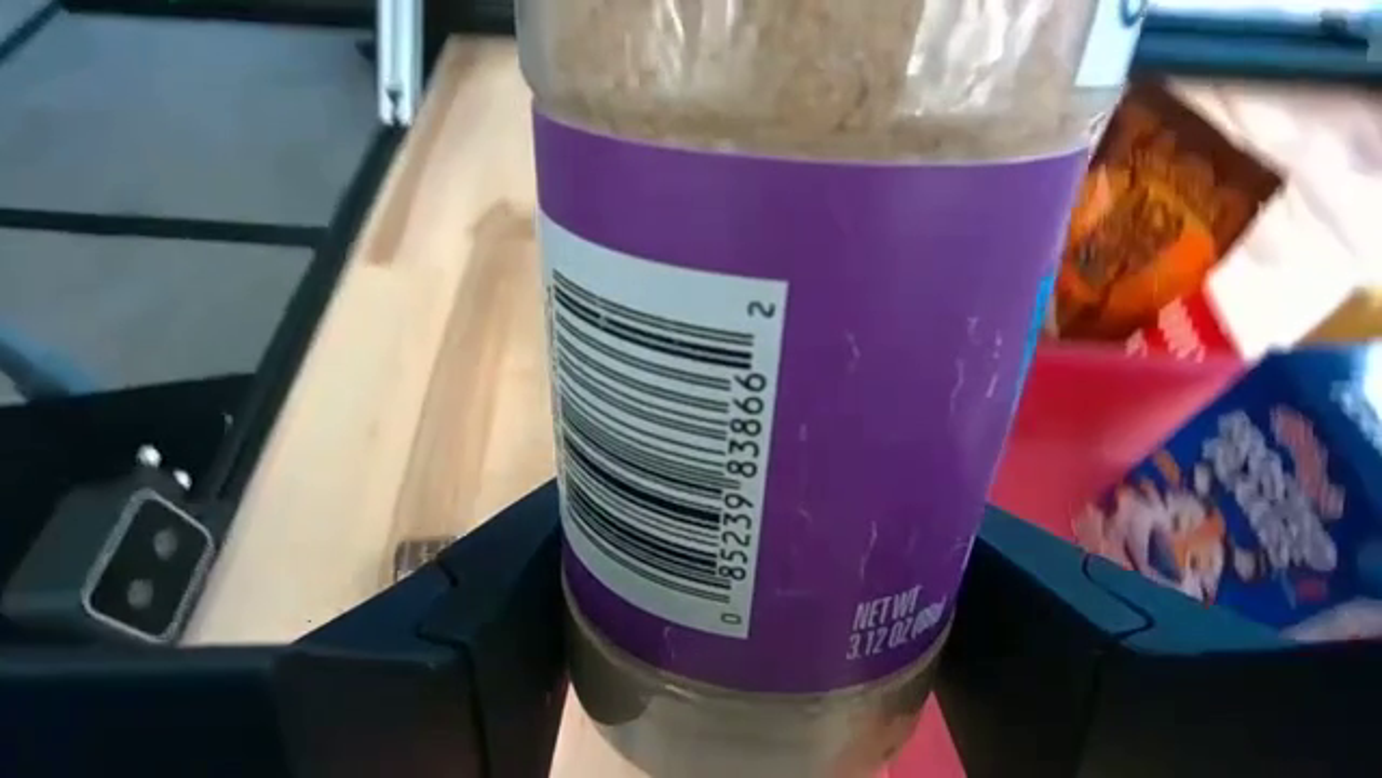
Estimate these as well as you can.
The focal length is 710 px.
Prompt: Please work out how wide the purple label located at (793,299) is. Answer in inches. Reply in plain English.
Response: About 1.6 inches, judging by the image.

Prompt: i need the depth for the purple label located at (793,299)
Answer in inches. Reply in plain English.
Response: Roughly 1.9 inches.

Prompt: depth from camera for the red tray located at (1110,400)
Answer in inches. Reply in plain English.
Response: It's about 11.8 inches away.

Prompt: What's the spatial distance between the purple label located at (793,299) and the red tray located at (1110,400) (inches)? Reply in plain English.
Response: Just about 12.0 inches.

